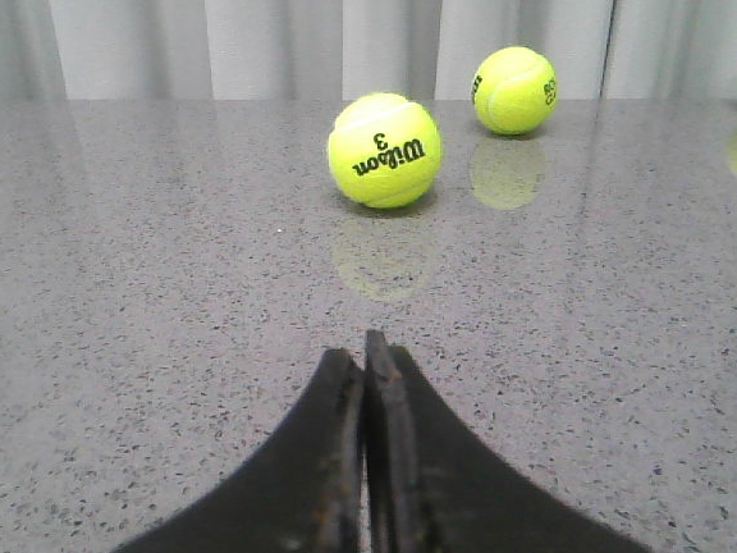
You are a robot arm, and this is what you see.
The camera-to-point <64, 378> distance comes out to 252mm.
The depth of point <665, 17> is 591mm.
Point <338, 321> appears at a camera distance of 281mm.
